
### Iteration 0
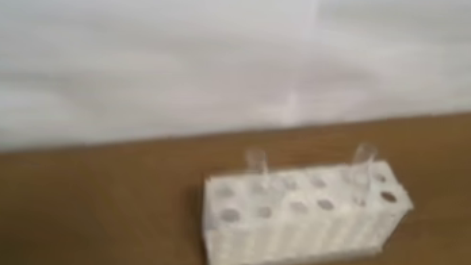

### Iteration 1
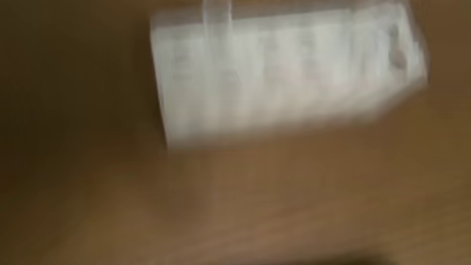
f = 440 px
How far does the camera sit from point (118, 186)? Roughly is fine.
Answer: Roughly 342 mm.
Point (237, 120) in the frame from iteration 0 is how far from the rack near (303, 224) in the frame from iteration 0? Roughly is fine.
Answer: The distance is about 203 mm.
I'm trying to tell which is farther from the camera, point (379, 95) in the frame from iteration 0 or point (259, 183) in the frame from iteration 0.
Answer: That would be point (379, 95) in the frame from iteration 0.
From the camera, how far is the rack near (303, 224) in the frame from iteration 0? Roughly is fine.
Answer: Roughly 364 mm from the viewpoint.
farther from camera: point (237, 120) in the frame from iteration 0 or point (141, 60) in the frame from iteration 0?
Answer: My answer is point (237, 120) in the frame from iteration 0.
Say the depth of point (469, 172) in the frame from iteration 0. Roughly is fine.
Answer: Around 536 mm.
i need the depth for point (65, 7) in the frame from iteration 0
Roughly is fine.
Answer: I'd say 390 mm.
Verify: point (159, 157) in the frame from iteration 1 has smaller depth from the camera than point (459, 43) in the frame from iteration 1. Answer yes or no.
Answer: yes
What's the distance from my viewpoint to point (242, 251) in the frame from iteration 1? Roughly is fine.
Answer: 338 mm.
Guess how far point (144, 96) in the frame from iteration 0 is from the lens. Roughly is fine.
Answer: Maybe 484 mm.
